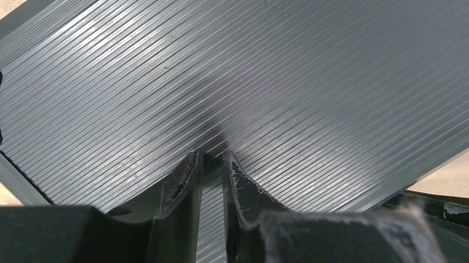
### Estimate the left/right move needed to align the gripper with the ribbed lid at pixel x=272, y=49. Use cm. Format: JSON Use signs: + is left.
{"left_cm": -3.1}

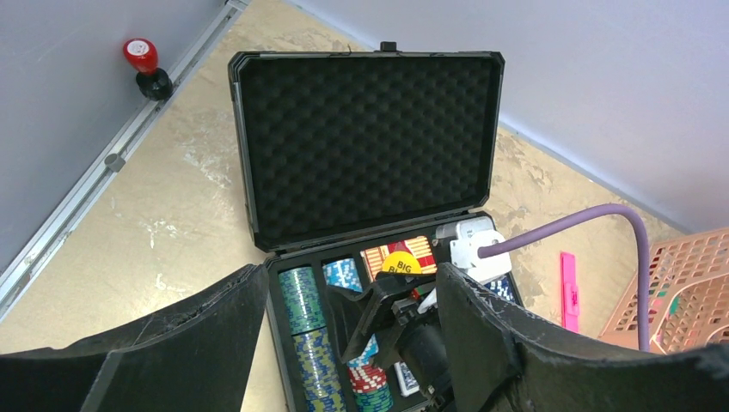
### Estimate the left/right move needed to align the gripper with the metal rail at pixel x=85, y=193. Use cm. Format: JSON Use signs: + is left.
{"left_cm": 32.7}

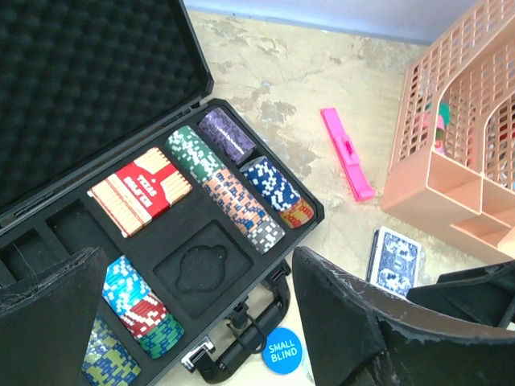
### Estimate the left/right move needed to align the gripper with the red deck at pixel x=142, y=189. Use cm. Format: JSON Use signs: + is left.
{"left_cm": 7.2}

